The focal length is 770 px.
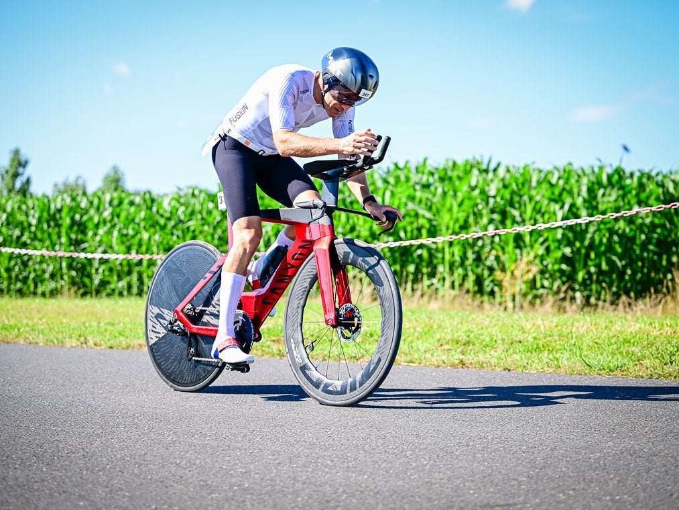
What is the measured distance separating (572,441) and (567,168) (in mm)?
10678

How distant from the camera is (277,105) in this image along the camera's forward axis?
4.96 meters

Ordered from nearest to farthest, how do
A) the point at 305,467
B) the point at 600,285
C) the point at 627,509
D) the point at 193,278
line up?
the point at 627,509 → the point at 305,467 → the point at 193,278 → the point at 600,285

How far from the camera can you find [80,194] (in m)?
20.7

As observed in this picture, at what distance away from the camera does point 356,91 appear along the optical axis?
192 inches

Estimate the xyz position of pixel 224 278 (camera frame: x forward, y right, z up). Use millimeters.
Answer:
(5290, -786, -163)

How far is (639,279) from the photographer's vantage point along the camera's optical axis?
43.1ft

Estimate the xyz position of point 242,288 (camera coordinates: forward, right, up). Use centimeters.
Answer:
(529, -67, -23)

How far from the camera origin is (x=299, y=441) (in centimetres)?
404

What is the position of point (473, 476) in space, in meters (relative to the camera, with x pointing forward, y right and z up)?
(3.36, 0.58, -0.96)

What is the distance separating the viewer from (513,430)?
4264 millimetres

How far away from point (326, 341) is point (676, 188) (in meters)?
10.2

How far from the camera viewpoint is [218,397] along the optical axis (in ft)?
18.0

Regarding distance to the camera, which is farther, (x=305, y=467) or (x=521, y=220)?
(x=521, y=220)

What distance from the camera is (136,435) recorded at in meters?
4.21

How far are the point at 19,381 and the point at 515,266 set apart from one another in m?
8.87

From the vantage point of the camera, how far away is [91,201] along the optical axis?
20283mm

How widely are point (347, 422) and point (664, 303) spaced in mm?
9004

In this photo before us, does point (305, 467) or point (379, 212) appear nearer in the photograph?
point (305, 467)

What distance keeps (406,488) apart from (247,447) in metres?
1.05

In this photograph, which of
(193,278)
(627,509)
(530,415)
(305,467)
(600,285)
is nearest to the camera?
(627,509)

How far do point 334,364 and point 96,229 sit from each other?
49.9 feet

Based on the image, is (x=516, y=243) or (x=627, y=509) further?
(x=516, y=243)
